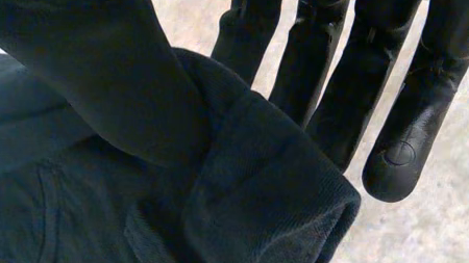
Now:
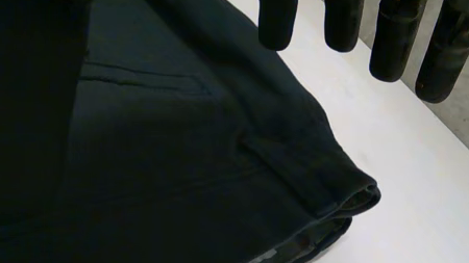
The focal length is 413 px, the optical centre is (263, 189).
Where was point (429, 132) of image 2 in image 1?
out of view
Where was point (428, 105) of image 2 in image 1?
out of view
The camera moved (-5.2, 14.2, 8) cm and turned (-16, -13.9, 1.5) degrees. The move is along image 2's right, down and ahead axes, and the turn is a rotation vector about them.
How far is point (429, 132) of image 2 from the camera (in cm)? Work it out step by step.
In image 1: out of view, so can't triangulate
Depth by eye ≈ 55.1 cm
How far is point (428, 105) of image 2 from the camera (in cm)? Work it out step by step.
In image 1: out of view, so can't triangulate
Depth by eye ≈ 64.4 cm
